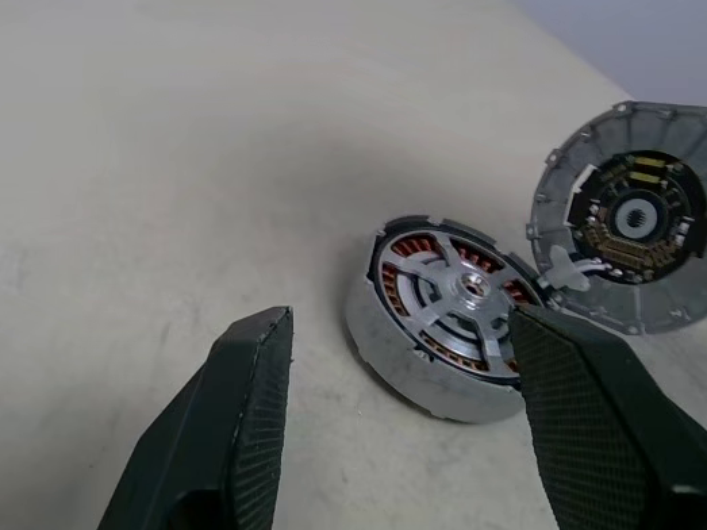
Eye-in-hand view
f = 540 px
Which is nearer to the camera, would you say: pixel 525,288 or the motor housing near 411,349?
the motor housing near 411,349
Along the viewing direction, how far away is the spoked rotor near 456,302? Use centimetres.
21.6 cm
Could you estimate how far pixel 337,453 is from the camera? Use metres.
0.186 m
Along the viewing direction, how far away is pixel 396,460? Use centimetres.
19.3 cm
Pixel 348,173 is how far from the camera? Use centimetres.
32.1 cm
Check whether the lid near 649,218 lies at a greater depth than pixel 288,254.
no
